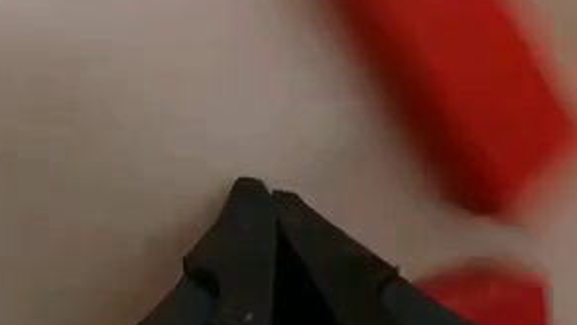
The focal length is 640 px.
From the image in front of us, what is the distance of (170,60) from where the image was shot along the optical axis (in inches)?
3.72

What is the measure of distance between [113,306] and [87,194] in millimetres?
18

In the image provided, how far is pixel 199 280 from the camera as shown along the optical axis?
0.240 ft

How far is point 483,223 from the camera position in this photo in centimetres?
12.7

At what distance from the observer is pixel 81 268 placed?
0.304 ft

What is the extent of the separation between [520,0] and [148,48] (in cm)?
7.3

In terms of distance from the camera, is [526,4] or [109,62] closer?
[109,62]

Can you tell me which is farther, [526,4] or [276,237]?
[526,4]

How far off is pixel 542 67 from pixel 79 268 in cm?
8.4

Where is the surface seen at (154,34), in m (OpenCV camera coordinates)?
(-0.020, -0.019, 0.093)

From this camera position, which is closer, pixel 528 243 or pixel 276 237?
pixel 276 237

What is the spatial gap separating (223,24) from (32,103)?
0.03 m

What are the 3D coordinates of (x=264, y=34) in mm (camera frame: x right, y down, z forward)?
(-4, -20, 101)

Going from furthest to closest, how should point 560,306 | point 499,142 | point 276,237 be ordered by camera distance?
point 560,306, point 499,142, point 276,237

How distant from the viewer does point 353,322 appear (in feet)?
0.21

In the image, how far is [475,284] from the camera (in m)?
0.12

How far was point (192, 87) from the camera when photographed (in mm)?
97

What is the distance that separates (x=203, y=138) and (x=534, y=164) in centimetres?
5.9

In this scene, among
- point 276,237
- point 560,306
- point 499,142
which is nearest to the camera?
point 276,237

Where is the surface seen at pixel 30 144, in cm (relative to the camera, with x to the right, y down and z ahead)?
(-3.7, -0.2, 8.7)

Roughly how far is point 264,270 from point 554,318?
0.09 m

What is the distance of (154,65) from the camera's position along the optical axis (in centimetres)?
9.4

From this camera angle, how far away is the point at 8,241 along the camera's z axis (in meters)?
0.09
